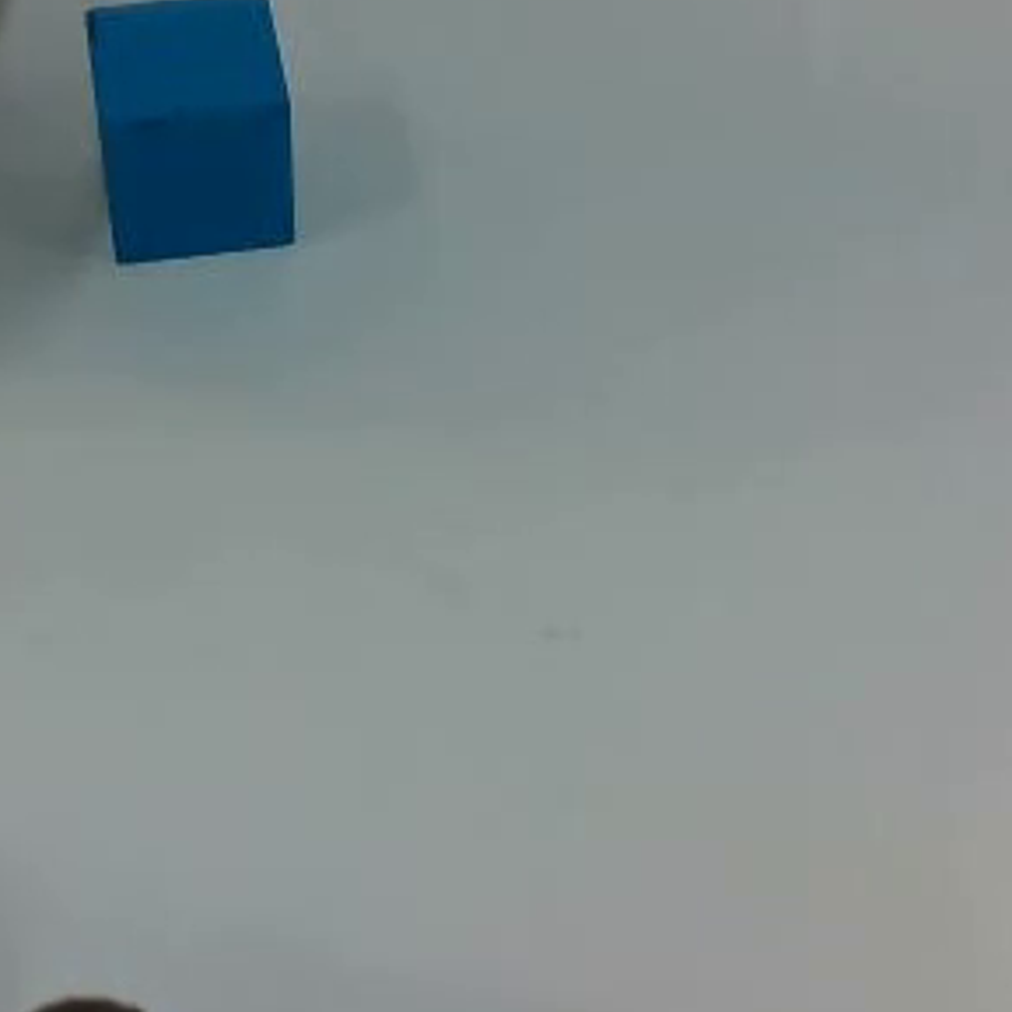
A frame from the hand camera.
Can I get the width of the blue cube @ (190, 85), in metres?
about 0.048 metres

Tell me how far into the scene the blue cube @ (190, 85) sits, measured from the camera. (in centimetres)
about 55.2 centimetres

